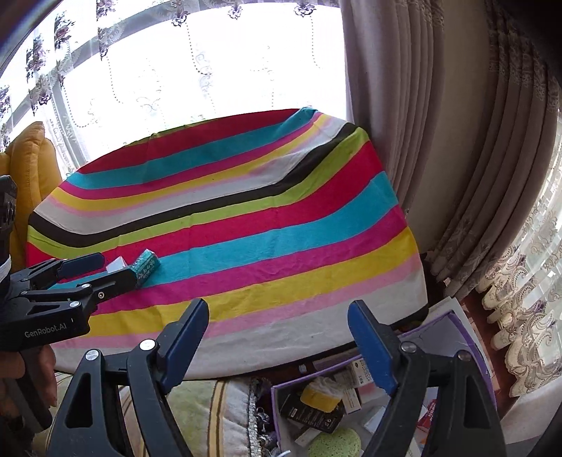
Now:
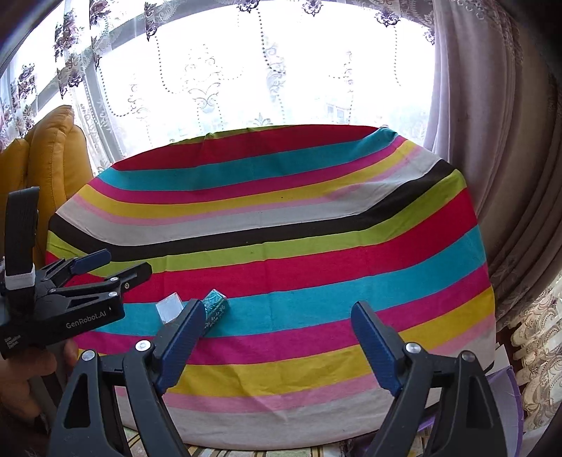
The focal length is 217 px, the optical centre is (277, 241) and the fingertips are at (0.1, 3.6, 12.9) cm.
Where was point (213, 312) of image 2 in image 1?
[144, 265]
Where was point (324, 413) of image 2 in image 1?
[226, 344]
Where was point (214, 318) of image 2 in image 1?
[146, 271]
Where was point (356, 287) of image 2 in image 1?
[262, 239]
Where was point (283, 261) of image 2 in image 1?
[204, 225]
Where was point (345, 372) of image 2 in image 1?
[245, 307]
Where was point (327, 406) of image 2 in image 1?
[229, 337]
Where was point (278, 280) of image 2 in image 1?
[197, 239]
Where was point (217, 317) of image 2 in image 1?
[148, 270]
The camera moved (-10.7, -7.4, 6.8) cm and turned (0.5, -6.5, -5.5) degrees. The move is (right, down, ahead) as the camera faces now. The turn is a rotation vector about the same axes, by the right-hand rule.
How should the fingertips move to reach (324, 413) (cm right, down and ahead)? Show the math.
In image 1: (226, 344)
Lens distortion: too large to triangulate
Estimated depth ≈ 19.5 cm
Right of the camera ≈ 5.6 cm
Down from the camera ≈ 20.8 cm
From the fingertips = (right, down, depth) - fingertips = (5.6, 20.8, 19.5) - (0.1, 3.6, 12.9) = (5.5, 17.2, 6.6) cm
Between the fingers? no
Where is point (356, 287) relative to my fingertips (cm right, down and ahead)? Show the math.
In image 1: (262, 239)
Lens distortion: too large to triangulate
Estimated depth ≈ 32.0 cm
Right of the camera ≈ 12.4 cm
Down from the camera ≈ 7.3 cm
From the fingertips = (right, down, depth) - fingertips = (12.4, 7.3, 32.0) - (0.1, 3.6, 12.9) = (12.3, 3.7, 19.1) cm
Between the fingers? no
